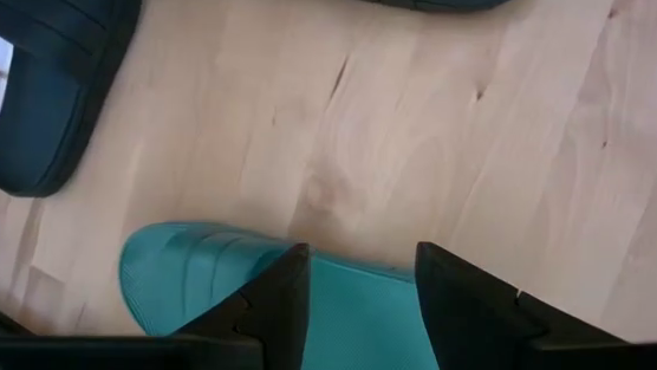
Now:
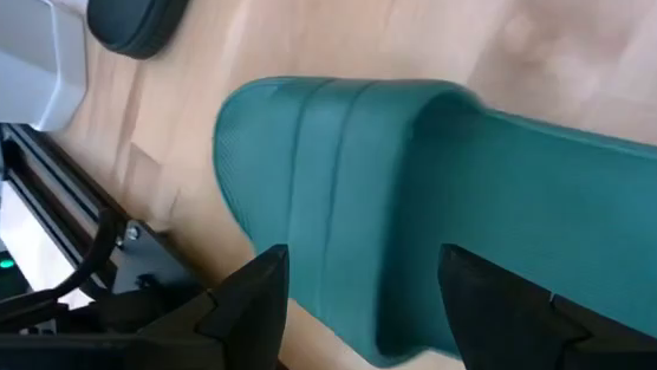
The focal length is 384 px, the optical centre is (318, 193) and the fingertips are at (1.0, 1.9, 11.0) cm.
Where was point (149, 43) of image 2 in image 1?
[49, 189]
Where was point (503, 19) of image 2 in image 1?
[306, 186]
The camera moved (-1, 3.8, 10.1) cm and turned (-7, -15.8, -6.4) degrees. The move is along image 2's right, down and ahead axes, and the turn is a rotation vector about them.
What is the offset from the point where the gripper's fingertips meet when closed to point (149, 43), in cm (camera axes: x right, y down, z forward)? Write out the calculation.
In image 1: (49, 189)
Lens distortion: small
With the camera's turn undone = (49, 189) rotated by (7, 15.8, 6.4) degrees = (186, 124)
Disparity in y = 124 - 43 = 81 px
Pixels from centre = 124 - 193 = -69 px
Depth = (focal length × move down - pixels from centre × move ahead) / disparity = (384 × 3.8 - (-69) × 10.1) / 81 = (1459.2 - (-696.9)) / 81 = 2156.1 / 81 = 26.6 cm
Right of the camera ≈ -11.9 cm
Down from the camera ≈ -10.5 cm
Offset = (right, down, depth) - fingertips = (-11.9, -10.5, 26.6) - (1.0, 1.9, 11.0) = (-12.9, -12.4, 15.6) cm
Would closing now pinch that exact spot? no
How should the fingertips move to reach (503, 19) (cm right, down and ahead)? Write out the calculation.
In image 1: (306, 186)
Lens distortion: small
With the camera's turn undone = (306, 186) rotated by (7, 15.8, 6.4) degrees = (418, 142)
Disparity in y = 142 - 19 = 123 px
Pixels from centre = 142 - 193 = -51 px
Depth = (focal length × move down - pixels from centre × move ahead) / disparity = (384 × 3.8 - (-51) × 10.1) / 123 = (1459.2 - (-515.1)) / 123 = 1974.3 / 123 = 16.1 cm
Right of the camera ≈ 7.9 cm
Down from the camera ≈ -7.4 cm
Offset = (right, down, depth) - fingertips = (7.9, -7.4, 16.1) - (1.0, 1.9, 11.0) = (6.9, -9.3, 5.1) cm
Would closing now pinch that exact spot? no
